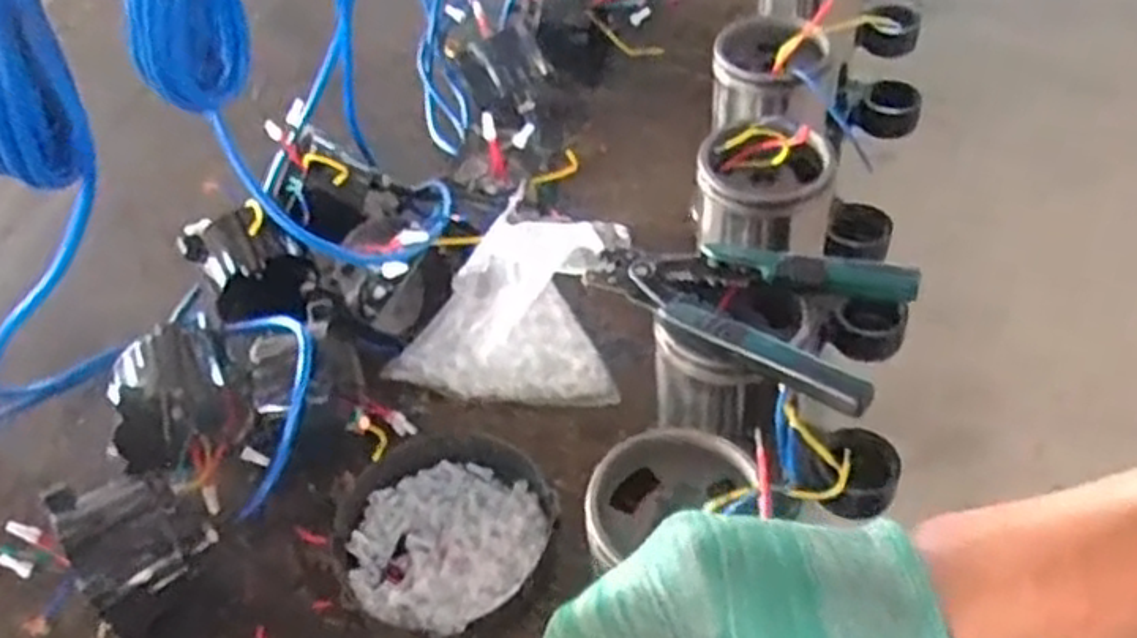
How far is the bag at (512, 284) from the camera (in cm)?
72.7
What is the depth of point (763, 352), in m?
0.53
